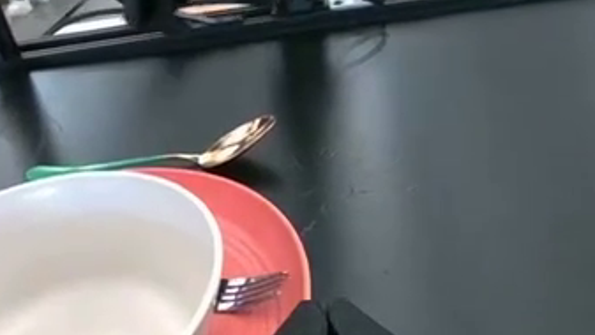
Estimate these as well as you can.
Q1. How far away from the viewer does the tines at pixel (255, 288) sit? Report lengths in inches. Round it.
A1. The depth is 12 inches.

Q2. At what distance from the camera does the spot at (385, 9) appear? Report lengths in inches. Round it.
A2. The spot at (385, 9) sits about 26 inches away.

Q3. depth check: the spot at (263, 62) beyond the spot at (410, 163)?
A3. yes

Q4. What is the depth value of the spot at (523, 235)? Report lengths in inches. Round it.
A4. Roughly 13 inches from the viewpoint.

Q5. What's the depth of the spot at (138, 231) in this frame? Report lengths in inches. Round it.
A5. Around 12 inches.

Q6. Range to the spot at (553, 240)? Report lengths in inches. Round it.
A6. Roughly 12 inches.

